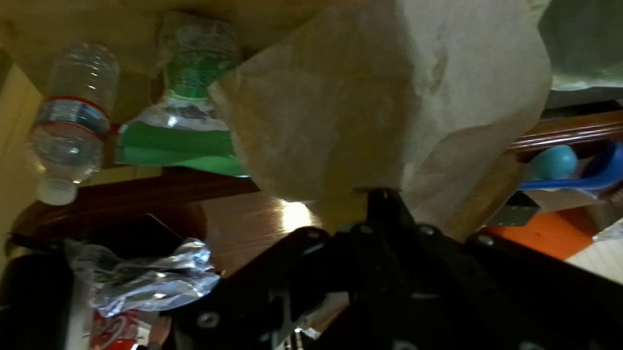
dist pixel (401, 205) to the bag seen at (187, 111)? around 0.228 m
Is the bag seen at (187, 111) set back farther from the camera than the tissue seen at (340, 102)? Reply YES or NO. YES
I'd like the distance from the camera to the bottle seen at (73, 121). around 0.344 m
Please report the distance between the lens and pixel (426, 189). around 0.162 m
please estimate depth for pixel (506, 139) around 0.163 m
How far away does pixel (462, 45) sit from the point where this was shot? around 0.145 m
